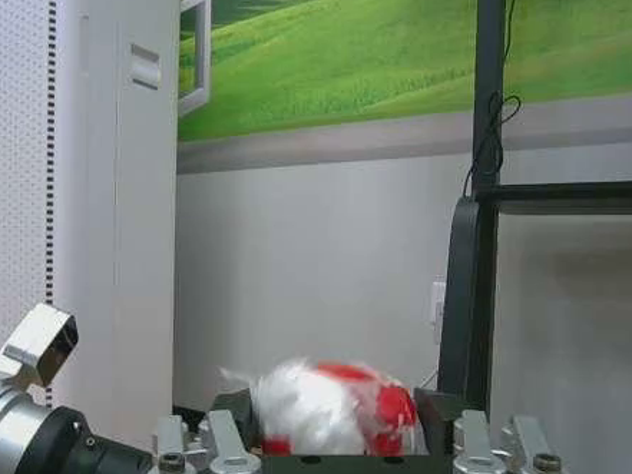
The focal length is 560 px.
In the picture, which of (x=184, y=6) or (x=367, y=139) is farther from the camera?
(x=184, y=6)

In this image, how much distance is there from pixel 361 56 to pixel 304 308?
57.8 cm

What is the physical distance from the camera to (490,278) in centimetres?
96.0

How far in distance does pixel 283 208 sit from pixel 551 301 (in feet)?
2.066

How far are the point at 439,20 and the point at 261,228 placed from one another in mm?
604

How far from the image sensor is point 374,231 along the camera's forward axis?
122.1cm

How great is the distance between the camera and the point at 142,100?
1108mm

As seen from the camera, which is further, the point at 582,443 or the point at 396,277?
the point at 396,277

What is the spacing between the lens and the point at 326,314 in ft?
4.189

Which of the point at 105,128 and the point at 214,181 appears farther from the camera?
the point at 214,181

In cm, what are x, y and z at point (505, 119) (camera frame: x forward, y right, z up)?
(108.7, 36.0, 22.3)

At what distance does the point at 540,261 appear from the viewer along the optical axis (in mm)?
1045

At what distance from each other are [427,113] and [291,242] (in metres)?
0.423

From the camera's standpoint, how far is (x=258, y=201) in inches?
54.46

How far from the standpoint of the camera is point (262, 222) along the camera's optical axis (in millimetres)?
1374

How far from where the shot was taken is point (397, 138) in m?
1.201

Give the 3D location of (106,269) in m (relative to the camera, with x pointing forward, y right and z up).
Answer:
(1.028, -0.387, -0.061)
